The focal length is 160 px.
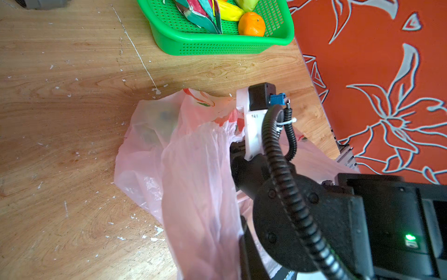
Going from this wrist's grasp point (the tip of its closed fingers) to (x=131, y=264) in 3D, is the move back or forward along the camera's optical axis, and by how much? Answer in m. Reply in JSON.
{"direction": "forward", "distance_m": 0.145}

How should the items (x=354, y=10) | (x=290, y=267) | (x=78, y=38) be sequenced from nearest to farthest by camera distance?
(x=290, y=267) → (x=78, y=38) → (x=354, y=10)

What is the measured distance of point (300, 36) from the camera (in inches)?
25.67

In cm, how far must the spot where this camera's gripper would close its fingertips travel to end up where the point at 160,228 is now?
22.8

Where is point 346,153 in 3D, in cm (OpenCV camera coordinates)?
(46.7, 6.6, 61.0)

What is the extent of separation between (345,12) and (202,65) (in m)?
0.533

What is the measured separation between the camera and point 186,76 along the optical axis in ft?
1.136

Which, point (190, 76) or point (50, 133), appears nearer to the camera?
point (50, 133)

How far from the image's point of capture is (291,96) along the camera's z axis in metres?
0.513

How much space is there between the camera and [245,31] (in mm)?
419

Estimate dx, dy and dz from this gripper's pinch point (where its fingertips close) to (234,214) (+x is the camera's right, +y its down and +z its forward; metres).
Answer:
(0.005, -0.007, -0.002)

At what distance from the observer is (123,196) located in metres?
0.252

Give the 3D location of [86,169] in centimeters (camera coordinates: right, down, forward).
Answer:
(-21.1, 4.8, 23.7)

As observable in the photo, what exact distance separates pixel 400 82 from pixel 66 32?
32.27 inches

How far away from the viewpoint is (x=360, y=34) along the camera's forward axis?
1.672 feet

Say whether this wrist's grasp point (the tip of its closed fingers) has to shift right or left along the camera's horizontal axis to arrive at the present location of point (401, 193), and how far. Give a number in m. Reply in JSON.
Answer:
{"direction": "right", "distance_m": 0.111}

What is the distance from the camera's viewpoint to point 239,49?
395 millimetres

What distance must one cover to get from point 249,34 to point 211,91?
0.187m

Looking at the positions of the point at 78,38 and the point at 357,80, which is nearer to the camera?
the point at 78,38

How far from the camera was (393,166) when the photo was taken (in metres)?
0.545

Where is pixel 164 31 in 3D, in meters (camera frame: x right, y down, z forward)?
(-0.094, -0.149, 0.240)

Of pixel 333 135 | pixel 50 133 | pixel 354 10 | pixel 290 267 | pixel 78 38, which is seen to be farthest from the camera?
pixel 333 135

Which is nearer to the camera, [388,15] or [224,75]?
[224,75]

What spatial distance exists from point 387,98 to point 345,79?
13.4 cm

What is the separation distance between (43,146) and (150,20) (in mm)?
228

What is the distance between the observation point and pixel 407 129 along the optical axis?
491 millimetres

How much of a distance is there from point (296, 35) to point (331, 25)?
128 mm
